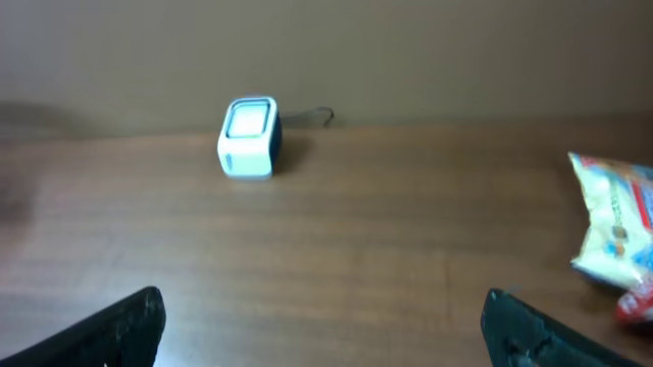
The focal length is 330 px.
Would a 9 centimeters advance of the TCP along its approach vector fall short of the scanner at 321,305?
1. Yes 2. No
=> 1
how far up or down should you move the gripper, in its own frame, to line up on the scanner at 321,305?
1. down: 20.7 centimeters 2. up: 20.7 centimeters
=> 1
